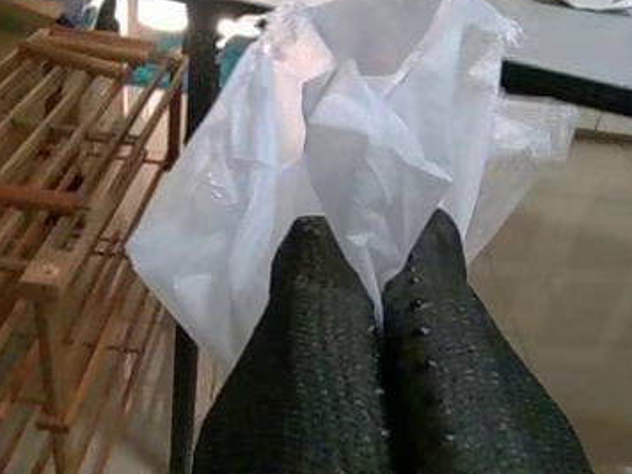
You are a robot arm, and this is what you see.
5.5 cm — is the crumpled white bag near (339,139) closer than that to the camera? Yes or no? no
